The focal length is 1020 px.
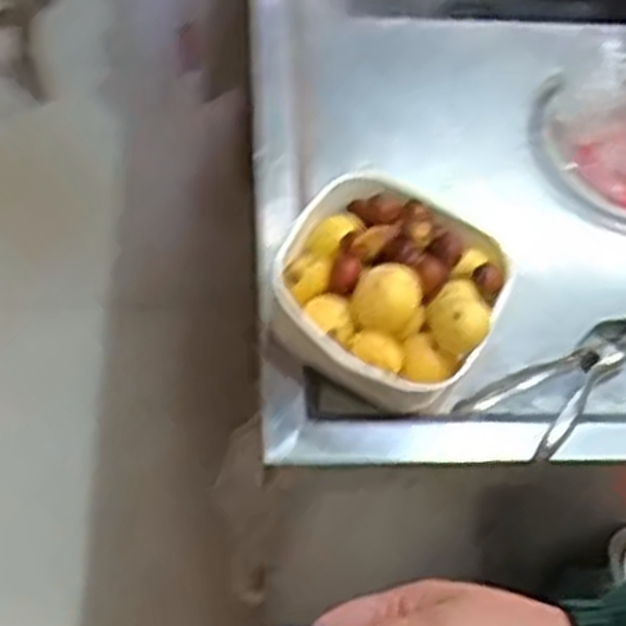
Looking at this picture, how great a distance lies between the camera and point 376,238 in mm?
793

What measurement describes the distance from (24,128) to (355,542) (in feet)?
3.73

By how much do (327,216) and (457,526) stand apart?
396mm

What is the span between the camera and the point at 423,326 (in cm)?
77.8

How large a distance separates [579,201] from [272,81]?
29.5 cm

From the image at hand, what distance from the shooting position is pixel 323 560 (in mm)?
1136

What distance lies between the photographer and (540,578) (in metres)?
1.05

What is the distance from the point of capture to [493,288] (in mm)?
790

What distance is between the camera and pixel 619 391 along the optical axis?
0.78 m

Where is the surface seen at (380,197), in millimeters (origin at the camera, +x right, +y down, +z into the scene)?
(51, -88, 794)

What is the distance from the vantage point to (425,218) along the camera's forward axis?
0.79m

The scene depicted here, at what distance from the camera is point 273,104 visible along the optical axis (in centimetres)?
90.1

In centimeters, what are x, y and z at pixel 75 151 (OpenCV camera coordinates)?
(-44.7, -30.0, 194.2)

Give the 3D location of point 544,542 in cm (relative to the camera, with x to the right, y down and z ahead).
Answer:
(23.1, 22.9, 100.7)

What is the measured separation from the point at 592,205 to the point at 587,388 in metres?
0.23

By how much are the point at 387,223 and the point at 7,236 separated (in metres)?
1.23

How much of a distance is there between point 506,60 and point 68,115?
115.0 centimetres

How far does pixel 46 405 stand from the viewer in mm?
1593
